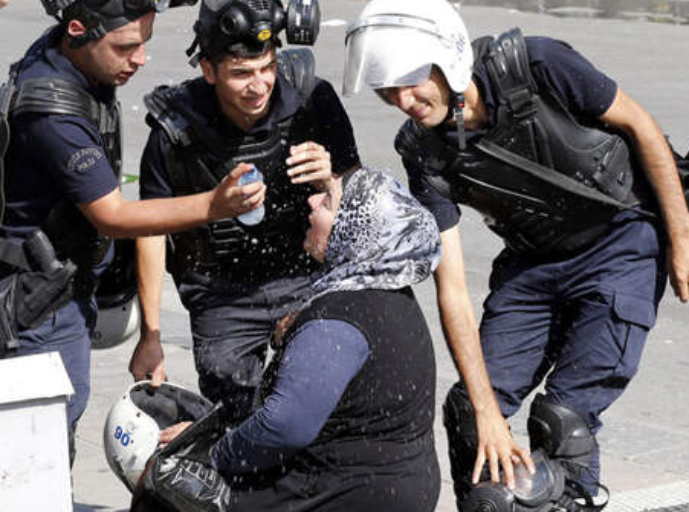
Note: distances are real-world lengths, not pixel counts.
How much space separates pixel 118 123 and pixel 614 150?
1.38m

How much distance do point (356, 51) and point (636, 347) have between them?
115 centimetres

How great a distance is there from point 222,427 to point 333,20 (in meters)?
11.5

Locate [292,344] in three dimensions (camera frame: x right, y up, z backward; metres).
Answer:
(-0.12, -0.21, -3.85)

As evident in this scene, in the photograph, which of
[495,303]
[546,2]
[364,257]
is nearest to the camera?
[364,257]

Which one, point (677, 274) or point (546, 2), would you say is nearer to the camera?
point (677, 274)

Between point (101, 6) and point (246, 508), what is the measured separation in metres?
1.35

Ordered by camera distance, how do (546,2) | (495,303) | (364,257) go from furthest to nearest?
(546,2)
(495,303)
(364,257)

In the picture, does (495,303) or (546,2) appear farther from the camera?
(546,2)

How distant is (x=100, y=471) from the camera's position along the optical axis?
5.61m

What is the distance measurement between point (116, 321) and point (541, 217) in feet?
4.43

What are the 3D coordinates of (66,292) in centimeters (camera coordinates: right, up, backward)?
(-77, -10, -450)

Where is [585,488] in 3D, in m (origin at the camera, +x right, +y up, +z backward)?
(0.65, -0.63, -4.43)

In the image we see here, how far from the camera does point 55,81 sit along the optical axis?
169 inches

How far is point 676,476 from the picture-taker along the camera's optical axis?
214 inches

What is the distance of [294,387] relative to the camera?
3793 millimetres

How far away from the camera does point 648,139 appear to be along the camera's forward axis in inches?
173

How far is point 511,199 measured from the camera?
14.7 ft

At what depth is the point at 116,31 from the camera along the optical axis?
14.1 feet

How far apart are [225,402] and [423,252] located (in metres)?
0.96

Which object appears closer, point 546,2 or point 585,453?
point 585,453

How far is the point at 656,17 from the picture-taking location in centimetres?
1578

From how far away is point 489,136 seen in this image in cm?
438
